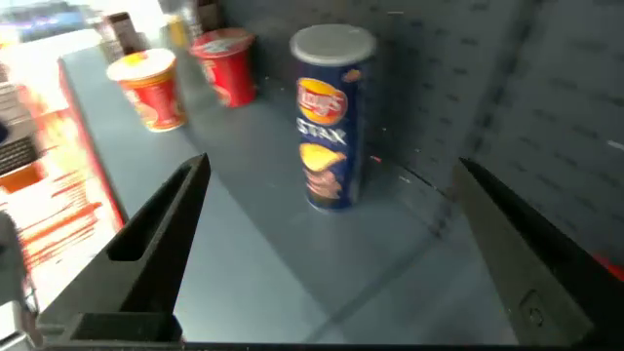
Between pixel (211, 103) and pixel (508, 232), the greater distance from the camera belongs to pixel (211, 103).
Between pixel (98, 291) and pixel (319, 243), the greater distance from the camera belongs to pixel (319, 243).
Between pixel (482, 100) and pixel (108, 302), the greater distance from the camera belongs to pixel (482, 100).
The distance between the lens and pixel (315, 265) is 32 centimetres.
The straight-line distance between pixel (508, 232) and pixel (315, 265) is 25 centimetres.
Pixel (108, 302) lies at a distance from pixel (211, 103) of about 51 centimetres.
